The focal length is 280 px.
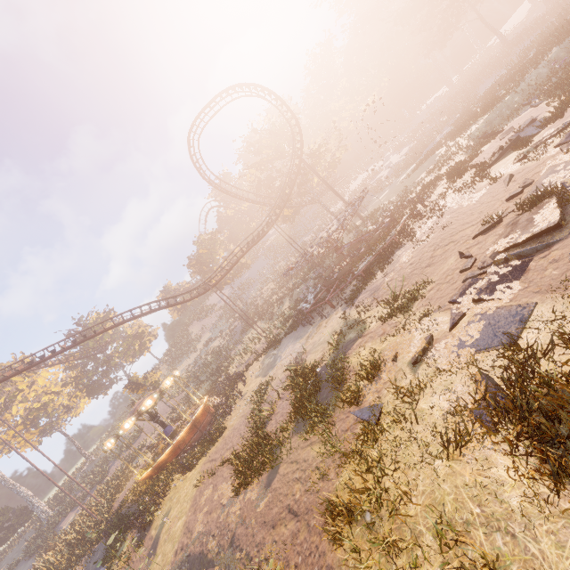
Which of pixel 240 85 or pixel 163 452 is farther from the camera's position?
pixel 240 85

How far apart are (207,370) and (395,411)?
3946 centimetres

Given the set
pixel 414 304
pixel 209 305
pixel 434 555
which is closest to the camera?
pixel 434 555

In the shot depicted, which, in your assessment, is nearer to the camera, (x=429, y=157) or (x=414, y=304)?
(x=414, y=304)

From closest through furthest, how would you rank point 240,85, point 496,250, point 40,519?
point 496,250
point 240,85
point 40,519

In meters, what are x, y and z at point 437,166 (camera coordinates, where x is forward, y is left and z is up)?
(26.34, -14.12, 10.91)

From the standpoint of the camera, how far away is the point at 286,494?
8406mm

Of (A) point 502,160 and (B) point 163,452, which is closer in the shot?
(A) point 502,160

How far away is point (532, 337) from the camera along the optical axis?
20.3 feet

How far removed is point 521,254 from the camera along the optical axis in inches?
329

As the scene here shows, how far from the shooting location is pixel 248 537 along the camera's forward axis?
8438mm

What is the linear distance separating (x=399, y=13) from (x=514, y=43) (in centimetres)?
2042

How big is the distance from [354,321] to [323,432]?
639 centimetres

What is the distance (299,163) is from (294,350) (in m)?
22.9

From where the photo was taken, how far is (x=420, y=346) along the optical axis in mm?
8531

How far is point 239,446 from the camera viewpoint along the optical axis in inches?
563

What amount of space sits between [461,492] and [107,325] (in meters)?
59.6

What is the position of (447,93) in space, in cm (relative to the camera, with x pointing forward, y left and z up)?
(6531, -3725, 4398)

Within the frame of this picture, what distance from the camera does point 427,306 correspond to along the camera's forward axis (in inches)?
420

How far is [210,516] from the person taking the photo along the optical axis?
11.2 m

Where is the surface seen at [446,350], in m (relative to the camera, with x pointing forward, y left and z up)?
(7.95, -4.51, -1.83)

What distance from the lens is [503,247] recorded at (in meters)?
9.30

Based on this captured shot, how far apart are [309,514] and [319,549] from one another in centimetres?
94
